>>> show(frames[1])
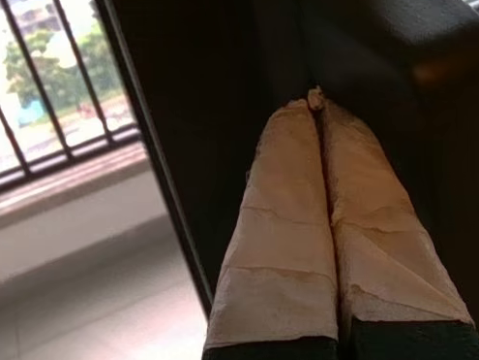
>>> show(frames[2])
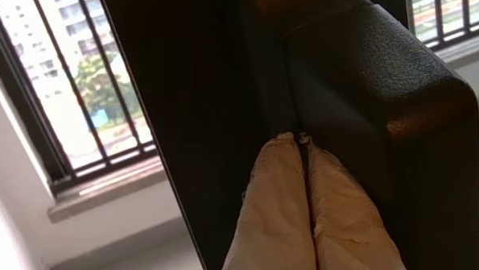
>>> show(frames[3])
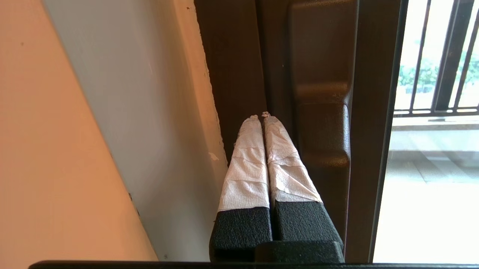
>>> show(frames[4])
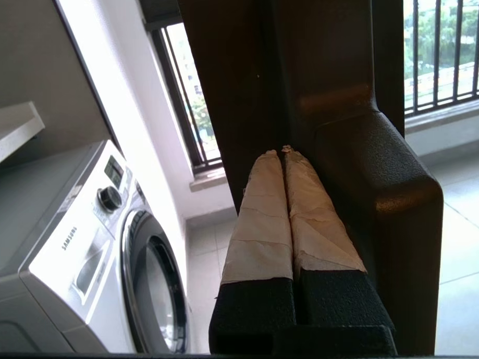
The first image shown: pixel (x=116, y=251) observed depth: 2.02 m.
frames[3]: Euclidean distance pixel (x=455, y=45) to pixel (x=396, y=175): 0.89 m.
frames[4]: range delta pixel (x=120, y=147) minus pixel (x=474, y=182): -0.64 m.
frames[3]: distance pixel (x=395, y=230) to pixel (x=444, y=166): 0.70 m.
